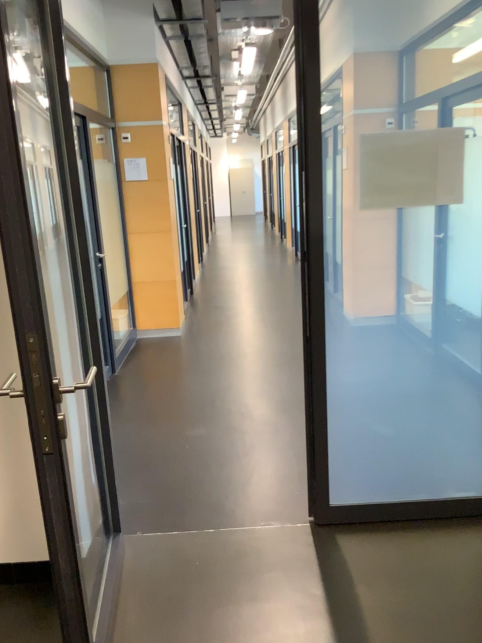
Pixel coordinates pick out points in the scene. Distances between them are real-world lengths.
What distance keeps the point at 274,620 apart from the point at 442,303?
1.40m

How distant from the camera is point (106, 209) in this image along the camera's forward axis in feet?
16.0

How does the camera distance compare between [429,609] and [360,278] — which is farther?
[360,278]

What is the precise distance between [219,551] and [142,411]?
68.3 inches

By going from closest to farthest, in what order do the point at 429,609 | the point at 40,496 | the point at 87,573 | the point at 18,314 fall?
the point at 18,314 < the point at 40,496 < the point at 429,609 < the point at 87,573

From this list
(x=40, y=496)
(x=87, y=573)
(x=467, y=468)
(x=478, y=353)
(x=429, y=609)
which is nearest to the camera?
(x=40, y=496)

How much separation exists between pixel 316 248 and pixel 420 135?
609 millimetres

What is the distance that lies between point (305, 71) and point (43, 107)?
98 centimetres

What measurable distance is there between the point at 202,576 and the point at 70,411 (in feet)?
2.80

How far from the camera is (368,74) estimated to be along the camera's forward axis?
2237mm

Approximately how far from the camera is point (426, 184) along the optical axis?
233 cm

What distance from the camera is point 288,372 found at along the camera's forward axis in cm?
474

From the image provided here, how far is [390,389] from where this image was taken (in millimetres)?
2543

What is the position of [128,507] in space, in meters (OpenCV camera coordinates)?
(-0.54, 0.90, 2.87)

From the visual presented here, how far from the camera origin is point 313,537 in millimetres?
2597

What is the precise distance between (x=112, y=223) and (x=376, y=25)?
3.24 meters

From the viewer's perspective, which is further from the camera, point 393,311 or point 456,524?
point 456,524

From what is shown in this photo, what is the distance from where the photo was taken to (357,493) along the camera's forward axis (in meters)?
2.76

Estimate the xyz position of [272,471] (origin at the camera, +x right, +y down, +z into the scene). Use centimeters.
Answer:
(17, 81, 318)

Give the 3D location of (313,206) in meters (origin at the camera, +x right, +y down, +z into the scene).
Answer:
(0.28, -0.44, 2.23)

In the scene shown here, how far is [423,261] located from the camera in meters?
2.40

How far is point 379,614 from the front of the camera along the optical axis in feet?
6.95

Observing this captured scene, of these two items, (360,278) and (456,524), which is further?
(456,524)
